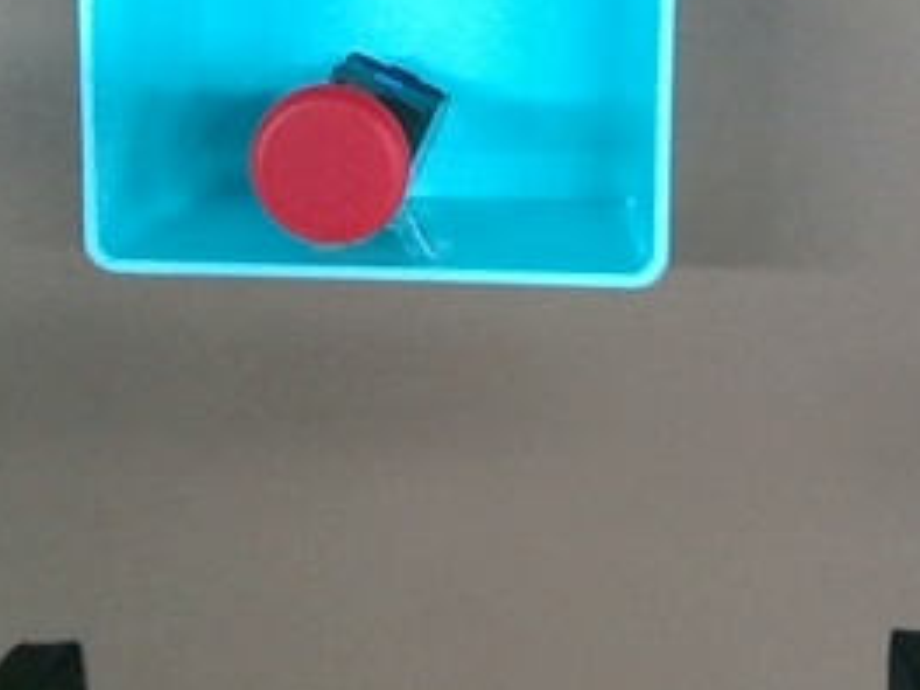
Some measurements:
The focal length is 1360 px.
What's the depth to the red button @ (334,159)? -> 0.321 m
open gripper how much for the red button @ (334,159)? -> 0.038 m
